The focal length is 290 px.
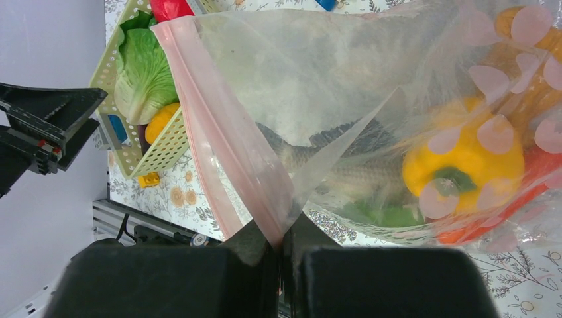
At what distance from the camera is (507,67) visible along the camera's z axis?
0.776 ft

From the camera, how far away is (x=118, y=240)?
0.66 meters

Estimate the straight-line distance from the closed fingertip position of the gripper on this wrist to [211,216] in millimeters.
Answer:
373

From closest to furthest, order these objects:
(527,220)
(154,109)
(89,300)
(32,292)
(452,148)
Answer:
(89,300) < (452,148) < (527,220) < (154,109) < (32,292)

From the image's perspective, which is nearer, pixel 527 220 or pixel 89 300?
pixel 89 300

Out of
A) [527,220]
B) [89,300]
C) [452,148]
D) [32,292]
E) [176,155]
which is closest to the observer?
[89,300]

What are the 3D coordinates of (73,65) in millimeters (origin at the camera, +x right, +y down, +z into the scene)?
(-491, -225, 660)

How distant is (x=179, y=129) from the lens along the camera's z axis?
0.43 m

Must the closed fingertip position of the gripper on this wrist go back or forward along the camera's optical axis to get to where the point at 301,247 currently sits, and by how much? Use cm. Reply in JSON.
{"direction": "back", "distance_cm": 7.4}

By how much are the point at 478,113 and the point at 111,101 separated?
0.58m

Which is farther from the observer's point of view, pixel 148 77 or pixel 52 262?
pixel 52 262

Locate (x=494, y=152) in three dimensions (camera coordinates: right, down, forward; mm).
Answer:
(158, -8, 213)

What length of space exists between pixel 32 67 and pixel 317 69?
658mm

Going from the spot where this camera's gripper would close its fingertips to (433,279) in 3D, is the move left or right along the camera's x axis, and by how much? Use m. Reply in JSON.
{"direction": "right", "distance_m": 0.017}

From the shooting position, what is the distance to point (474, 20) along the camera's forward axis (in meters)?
0.27

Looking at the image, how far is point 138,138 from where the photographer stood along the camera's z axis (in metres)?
0.54

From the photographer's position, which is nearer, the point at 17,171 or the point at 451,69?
the point at 451,69

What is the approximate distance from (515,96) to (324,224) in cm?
24.1

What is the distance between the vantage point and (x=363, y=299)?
0.03 metres

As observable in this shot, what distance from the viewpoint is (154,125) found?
0.46 m

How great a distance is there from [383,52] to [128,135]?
45.9 cm

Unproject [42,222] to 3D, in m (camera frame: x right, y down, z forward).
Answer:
(-0.556, 0.138, 0.652)

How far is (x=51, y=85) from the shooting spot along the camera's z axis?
2.070 ft

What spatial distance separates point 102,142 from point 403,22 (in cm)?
59.8

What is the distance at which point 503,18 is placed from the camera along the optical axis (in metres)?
0.25

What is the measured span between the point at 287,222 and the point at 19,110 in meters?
0.33

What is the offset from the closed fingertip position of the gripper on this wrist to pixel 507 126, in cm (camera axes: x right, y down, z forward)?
(17.4, -4.6, 7.0)
